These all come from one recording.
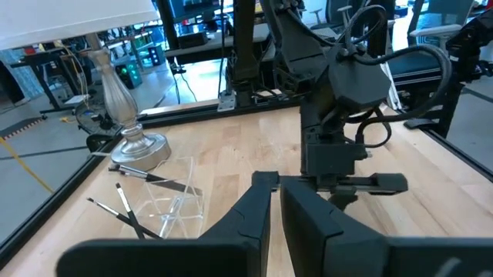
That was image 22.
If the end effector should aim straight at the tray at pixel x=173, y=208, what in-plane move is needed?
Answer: Left 137 millimeters, then down 193 millimeters.
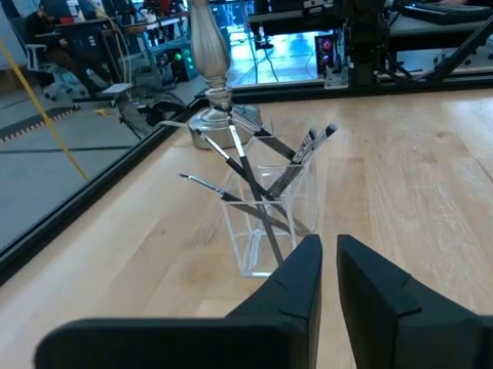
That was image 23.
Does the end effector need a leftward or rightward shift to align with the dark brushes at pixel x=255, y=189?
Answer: Left.
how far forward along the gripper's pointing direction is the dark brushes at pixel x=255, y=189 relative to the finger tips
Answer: 173 millimeters.
